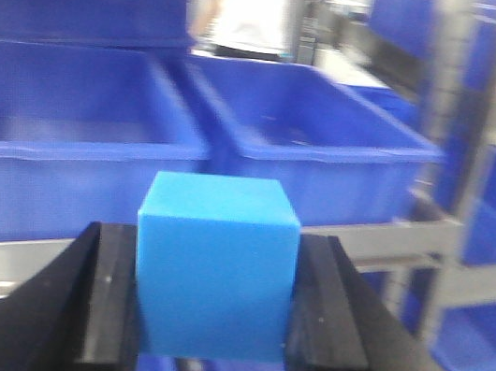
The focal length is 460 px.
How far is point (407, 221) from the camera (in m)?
0.849
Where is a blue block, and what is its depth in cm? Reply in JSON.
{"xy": [216, 263], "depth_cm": 10.1}
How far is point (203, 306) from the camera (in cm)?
10.6
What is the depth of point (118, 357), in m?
0.082
